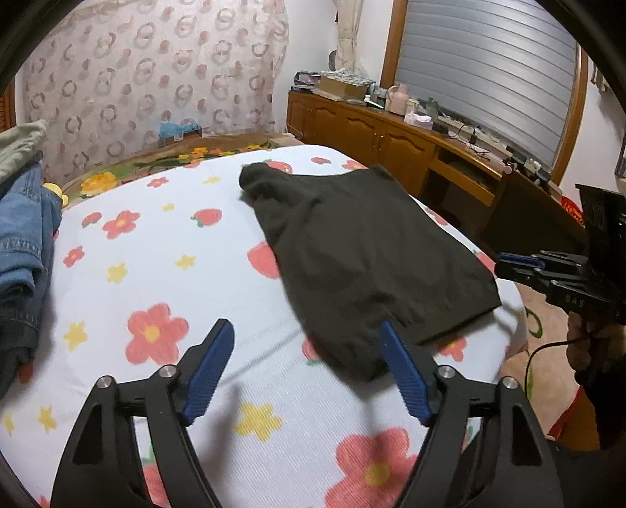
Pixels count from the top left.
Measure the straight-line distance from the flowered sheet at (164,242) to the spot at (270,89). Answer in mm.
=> 1937 mm.
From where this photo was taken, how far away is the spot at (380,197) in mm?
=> 293 mm.
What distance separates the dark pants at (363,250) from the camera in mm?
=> 198 mm.
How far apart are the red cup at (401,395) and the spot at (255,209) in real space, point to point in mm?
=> Not in frame.
